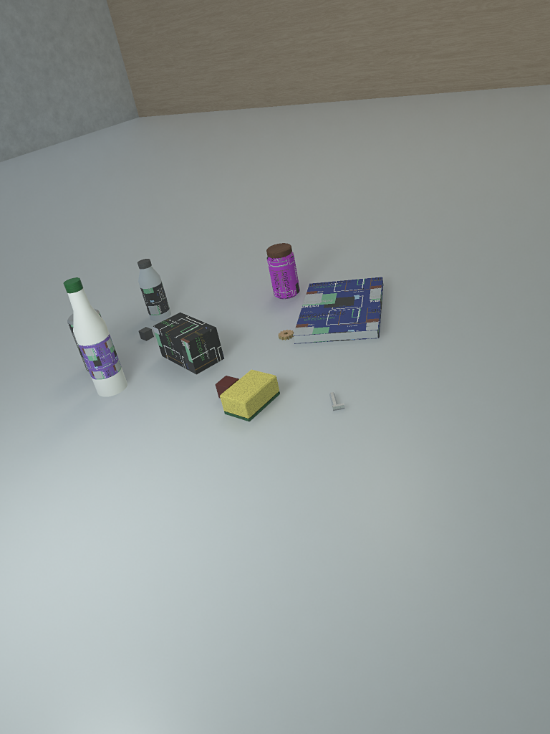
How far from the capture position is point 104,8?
4568mm

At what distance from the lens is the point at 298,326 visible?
122.4 cm

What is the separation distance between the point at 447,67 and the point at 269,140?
1.09 m

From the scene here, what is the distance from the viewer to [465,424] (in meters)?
0.90

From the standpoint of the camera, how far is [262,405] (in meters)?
1.02

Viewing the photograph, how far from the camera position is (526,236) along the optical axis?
4.769 feet

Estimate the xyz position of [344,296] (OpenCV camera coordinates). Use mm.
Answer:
(151, -154, 1306)

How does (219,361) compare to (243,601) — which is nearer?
(243,601)

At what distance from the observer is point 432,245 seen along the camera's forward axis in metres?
1.51

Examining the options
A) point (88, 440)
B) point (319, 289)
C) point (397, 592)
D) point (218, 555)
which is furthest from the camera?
point (319, 289)

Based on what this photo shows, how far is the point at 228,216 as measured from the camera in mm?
2058

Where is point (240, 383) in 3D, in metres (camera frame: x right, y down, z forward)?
(-0.059, 0.029, 1.035)

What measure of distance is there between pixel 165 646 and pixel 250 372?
0.50 metres

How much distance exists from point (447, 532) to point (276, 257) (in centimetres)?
78.3

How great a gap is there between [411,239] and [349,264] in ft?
0.66

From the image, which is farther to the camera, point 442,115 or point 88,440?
point 442,115

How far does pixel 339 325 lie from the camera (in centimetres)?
119.5
